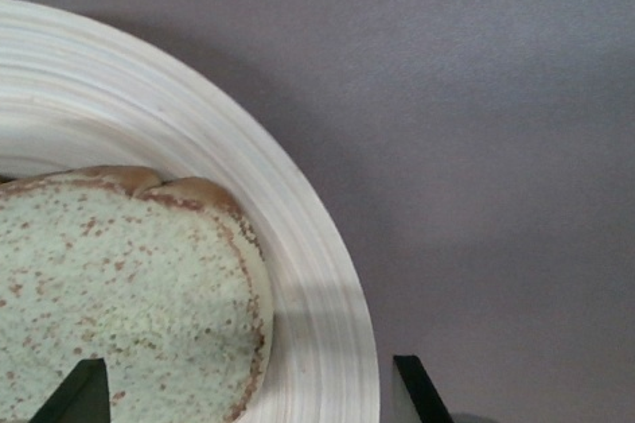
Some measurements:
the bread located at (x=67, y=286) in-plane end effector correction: 7.0 centimeters to the left, then 1.6 centimeters up.
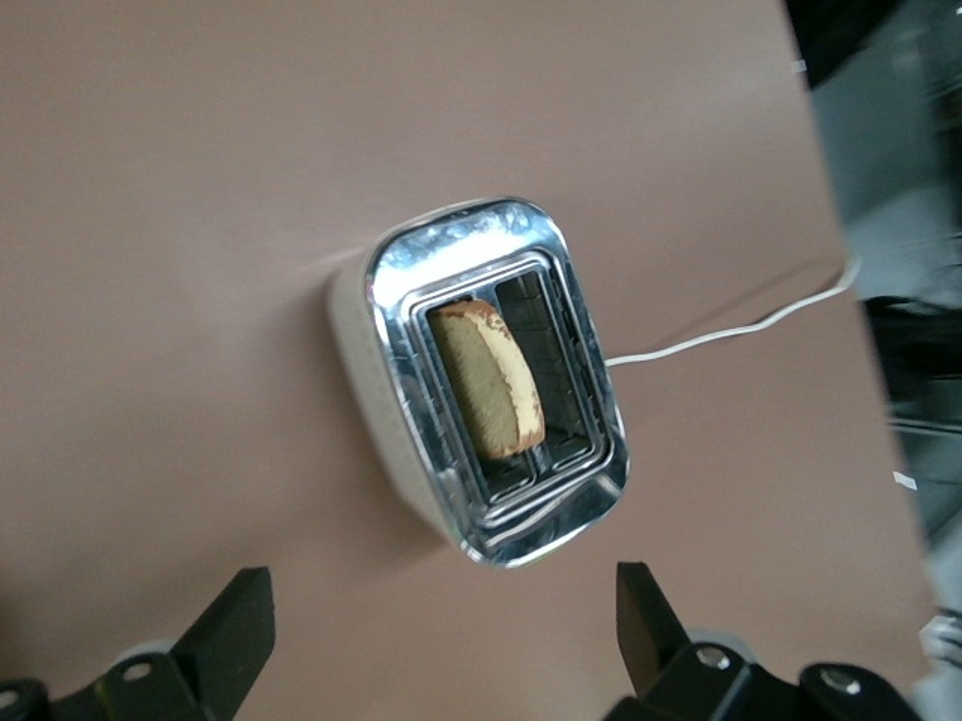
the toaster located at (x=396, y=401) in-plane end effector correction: 4.4 centimeters to the left, then 1.0 centimeters up.
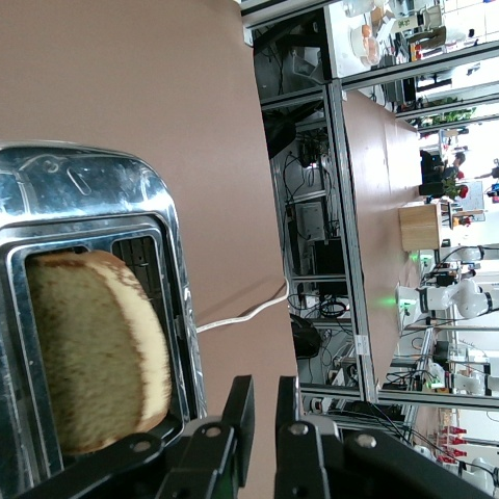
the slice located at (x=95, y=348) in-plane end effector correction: 8.9 centimeters to the left, then 0.6 centimeters up.
